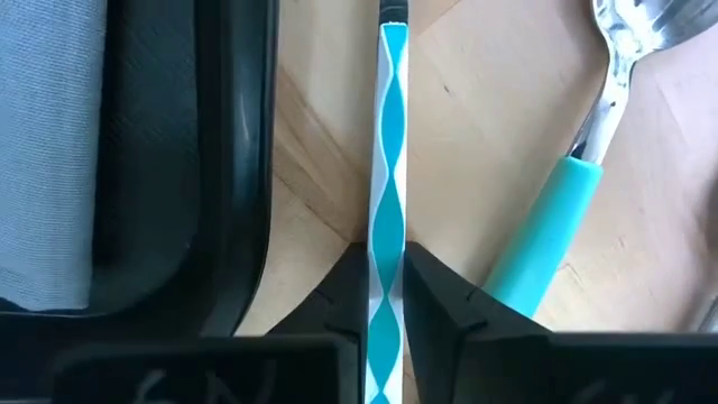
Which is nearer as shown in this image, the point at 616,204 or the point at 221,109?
the point at 221,109

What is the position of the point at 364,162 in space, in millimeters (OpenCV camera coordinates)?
(2, -9, 96)

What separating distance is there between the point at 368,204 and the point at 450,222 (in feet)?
0.084

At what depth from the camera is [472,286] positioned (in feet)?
0.249

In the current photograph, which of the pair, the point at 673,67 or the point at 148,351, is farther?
the point at 673,67

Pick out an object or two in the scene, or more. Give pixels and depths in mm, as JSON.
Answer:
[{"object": "teal handle", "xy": [557, 225], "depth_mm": 98}, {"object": "teal-and-white striped handle", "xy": [386, 134], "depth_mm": 87}]

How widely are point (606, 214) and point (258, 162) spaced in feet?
0.330

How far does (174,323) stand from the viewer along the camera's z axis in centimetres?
9.6

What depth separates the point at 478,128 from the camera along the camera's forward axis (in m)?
0.098

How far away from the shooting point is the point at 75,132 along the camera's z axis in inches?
3.27

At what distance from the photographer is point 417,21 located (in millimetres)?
88

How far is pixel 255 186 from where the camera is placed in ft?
0.292

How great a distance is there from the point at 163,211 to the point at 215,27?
4.7 centimetres

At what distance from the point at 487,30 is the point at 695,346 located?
0.079 meters

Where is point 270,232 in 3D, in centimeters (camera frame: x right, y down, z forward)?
(-2.4, 1.0, 10.3)

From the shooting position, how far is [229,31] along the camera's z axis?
0.255 feet

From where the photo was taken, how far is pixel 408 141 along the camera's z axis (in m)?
0.097
